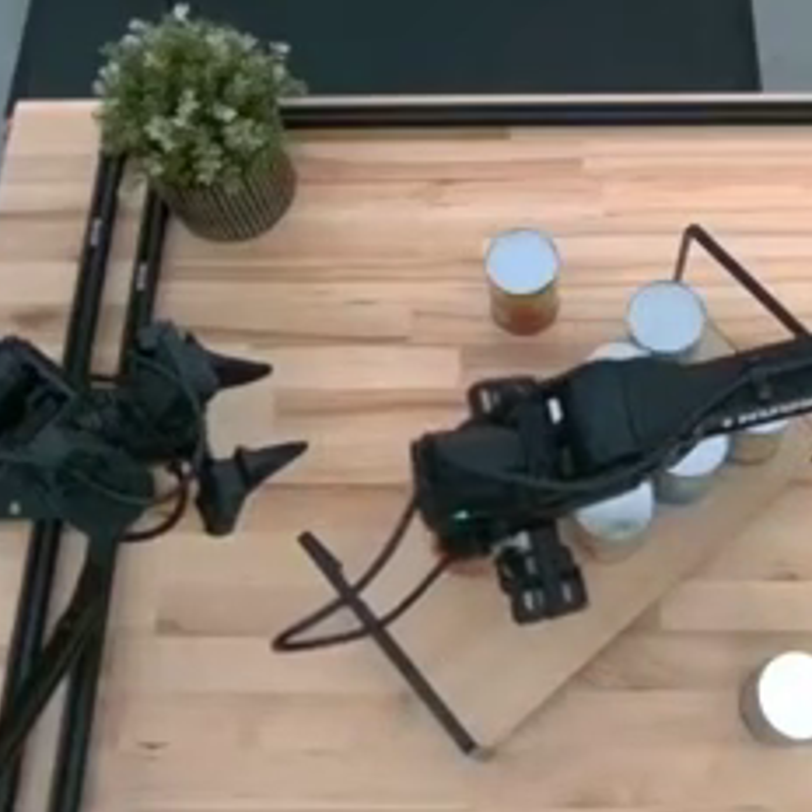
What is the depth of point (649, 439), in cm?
66.6
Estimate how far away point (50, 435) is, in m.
0.754
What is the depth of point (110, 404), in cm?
83.5
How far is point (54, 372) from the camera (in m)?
0.783
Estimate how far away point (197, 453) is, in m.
0.859
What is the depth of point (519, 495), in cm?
71.1
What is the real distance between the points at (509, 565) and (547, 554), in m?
0.034
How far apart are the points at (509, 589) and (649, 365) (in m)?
0.223
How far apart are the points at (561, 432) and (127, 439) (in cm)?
32.9
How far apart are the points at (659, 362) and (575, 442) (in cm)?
7.1
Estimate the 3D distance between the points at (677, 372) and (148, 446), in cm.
41.3
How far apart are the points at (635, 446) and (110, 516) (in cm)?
36.3
